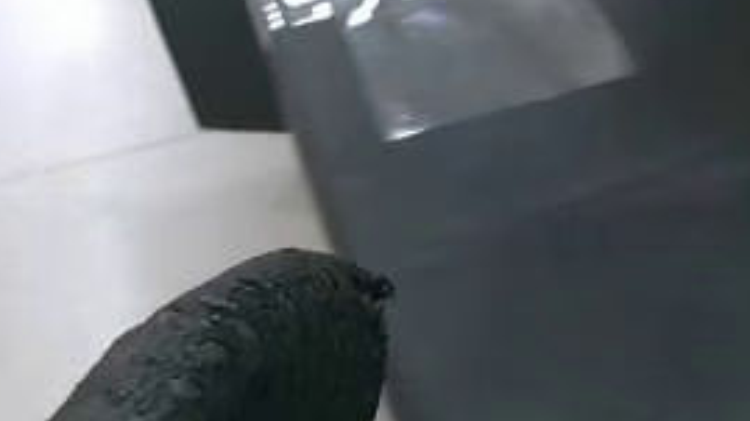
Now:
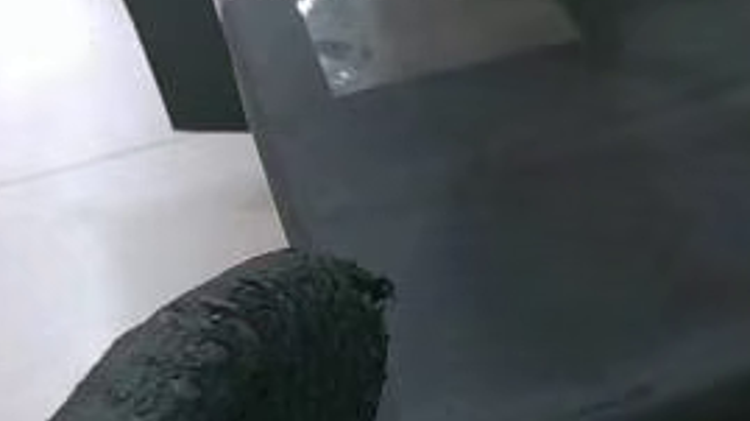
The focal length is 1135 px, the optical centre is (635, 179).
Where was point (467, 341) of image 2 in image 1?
[534, 406]
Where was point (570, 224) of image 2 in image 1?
[638, 279]
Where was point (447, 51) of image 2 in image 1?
[505, 87]
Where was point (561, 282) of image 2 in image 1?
[631, 343]
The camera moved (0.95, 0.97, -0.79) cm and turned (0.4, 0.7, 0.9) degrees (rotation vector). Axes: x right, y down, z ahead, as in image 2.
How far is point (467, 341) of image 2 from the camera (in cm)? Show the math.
Match in image 1: (534, 406)
Lens distortion: small
With the camera's turn undone = (534, 406) rotated by (-0.4, -0.7, -0.9) degrees = (524, 416)
Parallax in y = 416 - 341 = 75 px
Pixels from centre = 416 - 179 = 237 px
Depth = (focal length * move down - pixels from centre * move ahead) / parallax = (1135 * 0.97 - 237 * (-0.79)) / 75 = (1100.95 - (-187.23)) / 75 = 1288.18 / 75 = 17.2 cm
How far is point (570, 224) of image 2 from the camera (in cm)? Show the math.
Match in image 1: (638, 279)
Lens distortion: small
With the camera's turn undone = (638, 279) rotated by (-0.4, -0.7, -0.9) degrees = (626, 287)
Parallax in y = 287 - 224 = 63 px
Pixels from centre = 287 - 179 = 108 px
Depth = (focal length * move down - pixels from centre * move ahead) / parallax = (1135 * 0.97 - 108 * (-0.79)) / 63 = (1100.95 - (-85.32)) / 63 = 1186.27 / 63 = 18.8 cm
